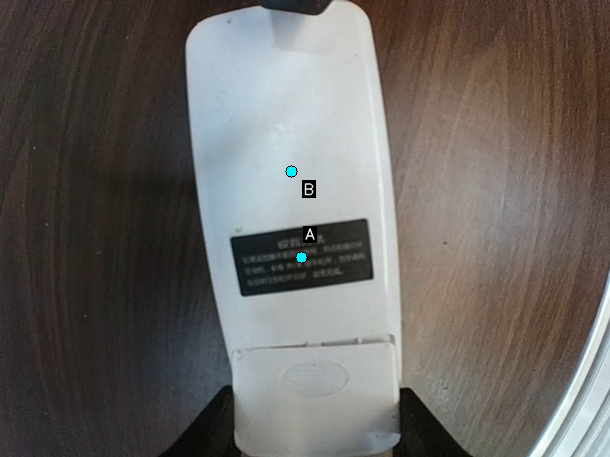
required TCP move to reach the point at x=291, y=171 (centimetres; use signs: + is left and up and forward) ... +1, +7, +2
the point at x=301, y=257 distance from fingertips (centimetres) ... 5
